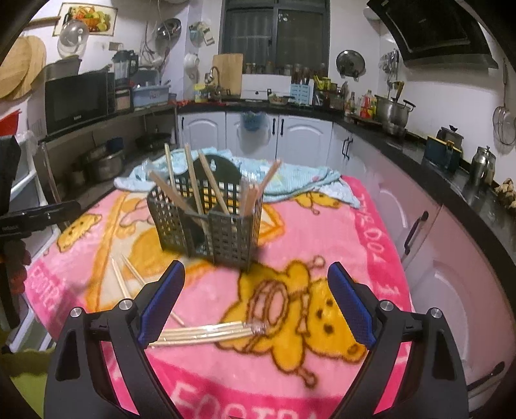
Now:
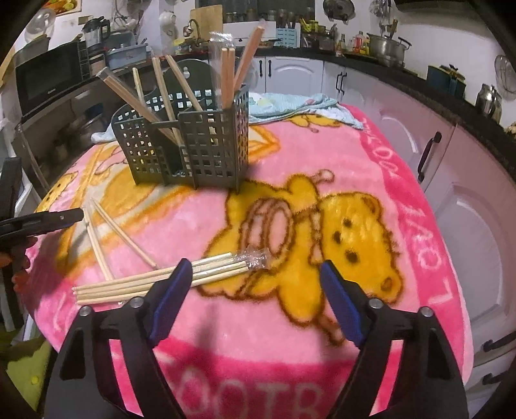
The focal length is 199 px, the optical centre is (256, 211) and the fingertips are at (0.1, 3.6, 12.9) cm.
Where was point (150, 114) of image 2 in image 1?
[181, 202]
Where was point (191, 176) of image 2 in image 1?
[212, 255]
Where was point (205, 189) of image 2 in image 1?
[222, 266]
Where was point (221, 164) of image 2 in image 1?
[237, 251]
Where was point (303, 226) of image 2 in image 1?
[295, 304]
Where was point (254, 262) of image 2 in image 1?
[257, 329]
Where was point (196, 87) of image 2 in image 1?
[221, 179]
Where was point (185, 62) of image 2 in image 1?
[213, 156]
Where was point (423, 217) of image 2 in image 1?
[397, 294]
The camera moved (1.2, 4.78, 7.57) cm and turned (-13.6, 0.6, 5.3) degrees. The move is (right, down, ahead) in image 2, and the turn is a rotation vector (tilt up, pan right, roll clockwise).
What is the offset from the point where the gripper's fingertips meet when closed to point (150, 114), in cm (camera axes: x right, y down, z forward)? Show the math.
Match in image 1: (181, 202)
Lens distortion: too large to triangulate
Depth ≈ 18.5 cm
Right of the camera ≈ -12.2 cm
Down from the camera ≈ -11.2 cm
Offset = (right, down, depth) - fingertips = (-12.2, -11.2, 18.5) - (0.1, 3.6, 12.9) = (-12.3, -14.8, 5.6) cm
Is that point where the fingertips would close? no
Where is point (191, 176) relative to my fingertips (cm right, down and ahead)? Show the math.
Match in image 1: (212, 255)
Lens distortion: too large to triangulate
Depth ≈ 24.6 cm
Right of the camera ≈ -8.4 cm
Down from the camera ≈ -4.6 cm
Offset = (right, down, depth) - fingertips = (-8.4, -4.6, 24.6) - (0.1, 3.6, 12.9) = (-8.5, -8.2, 11.7) cm
Is that point where the fingertips would close? no
